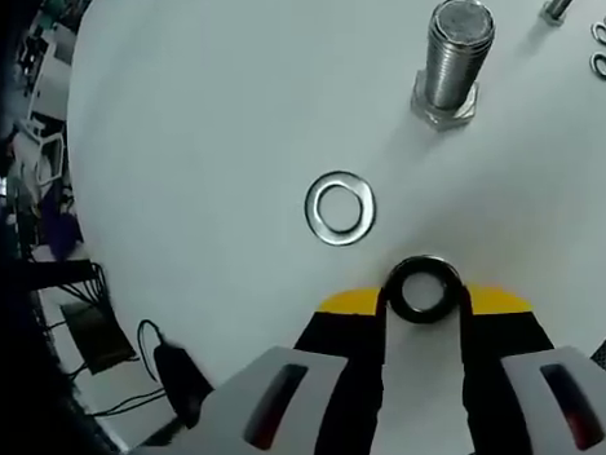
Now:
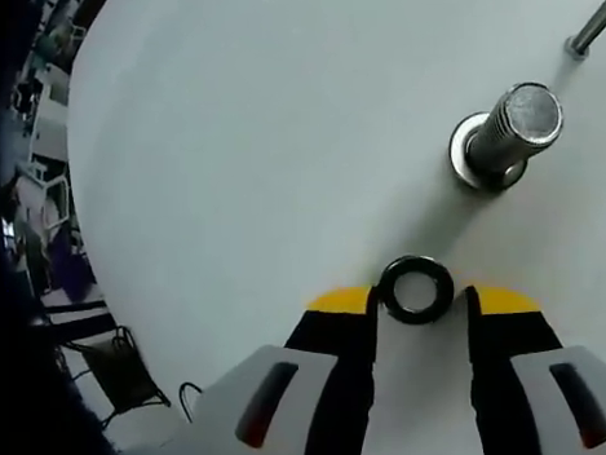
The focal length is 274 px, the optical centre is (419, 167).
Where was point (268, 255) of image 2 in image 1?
[228, 180]
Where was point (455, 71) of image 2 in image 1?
[425, 22]
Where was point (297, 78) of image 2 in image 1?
[281, 21]
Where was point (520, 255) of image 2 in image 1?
[471, 202]
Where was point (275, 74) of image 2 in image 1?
[263, 18]
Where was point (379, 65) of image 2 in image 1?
[355, 13]
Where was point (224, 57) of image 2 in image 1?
[221, 4]
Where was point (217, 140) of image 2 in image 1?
[202, 75]
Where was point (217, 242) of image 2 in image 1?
[186, 169]
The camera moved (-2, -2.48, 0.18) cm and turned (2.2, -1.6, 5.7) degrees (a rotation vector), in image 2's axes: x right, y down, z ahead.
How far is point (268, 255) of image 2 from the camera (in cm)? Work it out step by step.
In image 1: (228, 180)
Lens distortion: too large to triangulate
Estimated depth ≈ 12.7 cm
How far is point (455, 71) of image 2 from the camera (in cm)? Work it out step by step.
In image 1: (425, 22)
Lens distortion: too large to triangulate
Estimated depth ≈ 13.9 cm
